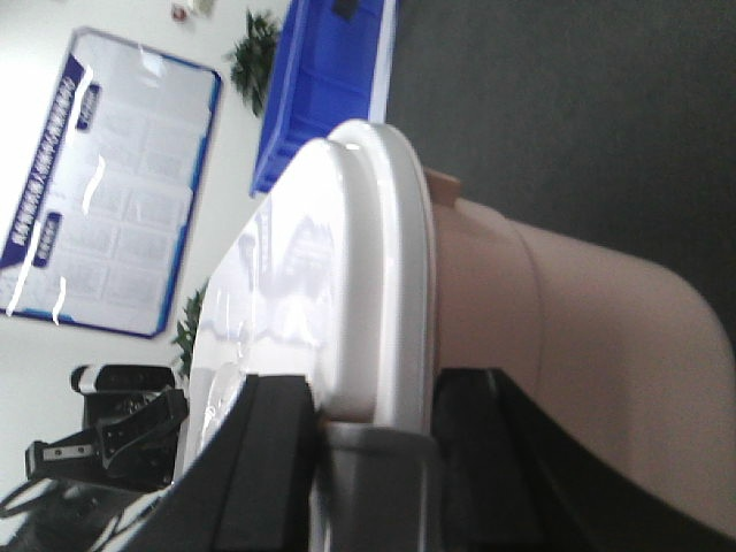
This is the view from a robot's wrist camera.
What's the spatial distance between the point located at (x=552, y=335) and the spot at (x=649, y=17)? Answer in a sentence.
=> Going straight from the point located at (x=552, y=335) to the spot at (x=649, y=17) covers 9.9 inches.
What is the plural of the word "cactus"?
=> Cacti or cactuses
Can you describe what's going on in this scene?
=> A black gripper is close up against a white, rounded object, with a smooth pinkish-beige shape beside it. The view is tilted, and the background is blurry, with a blue-framed board on a pale wall, some greenery, something blue and a dark grey surface.
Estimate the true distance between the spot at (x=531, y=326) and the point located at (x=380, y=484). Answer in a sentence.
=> Measured in 3D, the distance from the spot at (x=531, y=326) to the point located at (x=380, y=484) is 2.5 inches.
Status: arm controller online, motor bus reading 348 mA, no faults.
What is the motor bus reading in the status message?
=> The motor bus reading is 348 mA.
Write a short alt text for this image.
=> Tilted close-up of a gripper at a white rounded object
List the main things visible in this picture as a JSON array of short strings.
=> ["white rounded object", "pale pinkish-beige rounded object", "black gripper", "blue plastic object", "blue-framed wall board", "green plants", "dark grey surface", "black equipment"]
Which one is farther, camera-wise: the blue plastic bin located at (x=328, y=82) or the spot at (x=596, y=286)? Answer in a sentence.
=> Between the spot at (x=596, y=286) and the blue plastic bin located at (x=328, y=82), the one that lies farther from the camera is the blue plastic bin located at (x=328, y=82).
